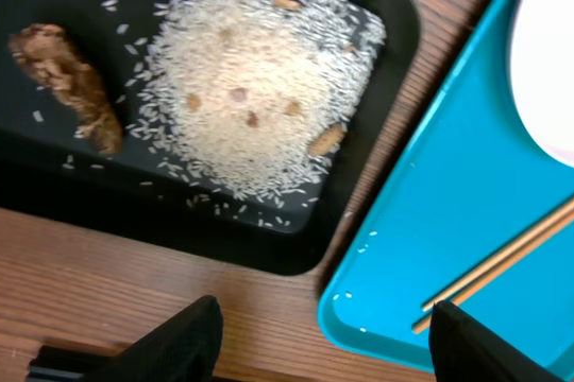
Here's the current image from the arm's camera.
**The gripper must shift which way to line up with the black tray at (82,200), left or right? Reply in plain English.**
With respect to the fingers, the black tray is located on the left.

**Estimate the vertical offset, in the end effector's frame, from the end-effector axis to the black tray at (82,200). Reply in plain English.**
The up/down move of the end effector in its own frame that lines it up with the black tray at (82,200) is 3.2 cm down.

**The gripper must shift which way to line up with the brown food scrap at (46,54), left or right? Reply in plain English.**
With respect to the fingers, the brown food scrap at (46,54) is located on the left.

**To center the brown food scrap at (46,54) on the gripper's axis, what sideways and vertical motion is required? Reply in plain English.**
The in-plane displacement from the gripper axis to the brown food scrap at (46,54) amounts to 14.8 cm left and 5.8 cm up.

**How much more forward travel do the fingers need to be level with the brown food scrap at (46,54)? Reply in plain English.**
The approach-axis offset between the TCP and the brown food scrap at (46,54) is 12.3 cm.

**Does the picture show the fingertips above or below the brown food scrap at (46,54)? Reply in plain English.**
The fingertips appear below the brown food scrap at (46,54) in the picture.

